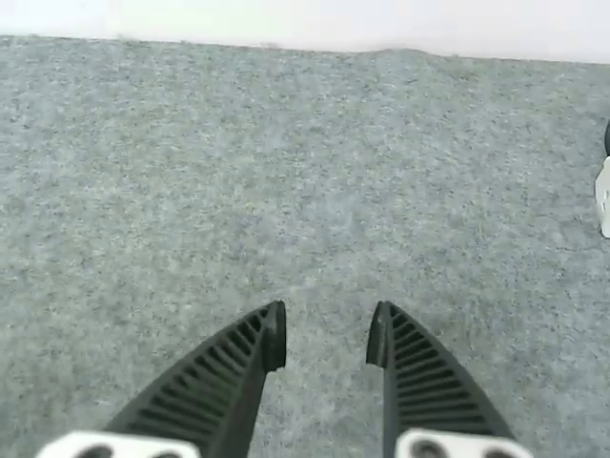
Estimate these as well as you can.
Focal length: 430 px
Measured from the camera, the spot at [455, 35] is 14.9 in away.
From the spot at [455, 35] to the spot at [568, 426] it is 12.4 in.
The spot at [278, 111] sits 13.4 in from the camera.
